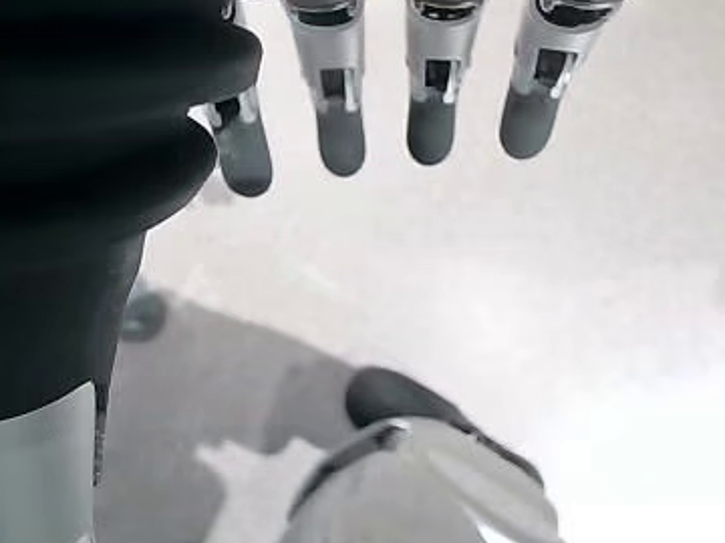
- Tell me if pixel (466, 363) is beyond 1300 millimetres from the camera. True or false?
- false
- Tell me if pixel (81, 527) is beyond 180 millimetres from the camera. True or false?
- false
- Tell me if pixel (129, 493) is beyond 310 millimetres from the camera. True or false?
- true
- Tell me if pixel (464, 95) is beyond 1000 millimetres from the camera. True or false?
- false
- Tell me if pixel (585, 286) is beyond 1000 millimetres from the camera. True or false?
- false
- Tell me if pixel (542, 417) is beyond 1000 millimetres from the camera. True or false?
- false
